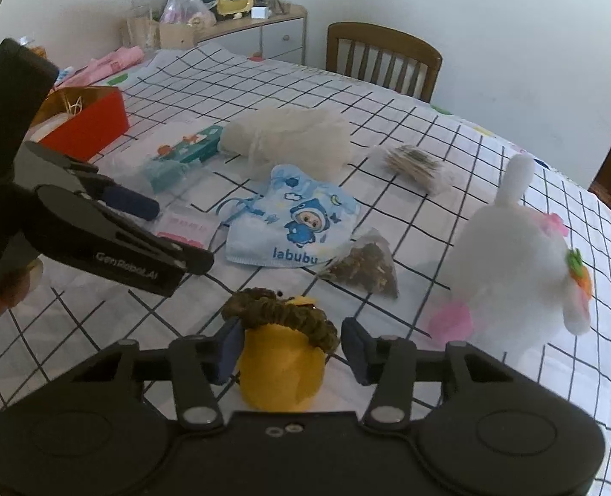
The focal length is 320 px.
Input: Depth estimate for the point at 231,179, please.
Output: 0.299 m.
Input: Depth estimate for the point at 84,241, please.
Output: 0.110 m.
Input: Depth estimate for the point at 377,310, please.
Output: 0.214 m.
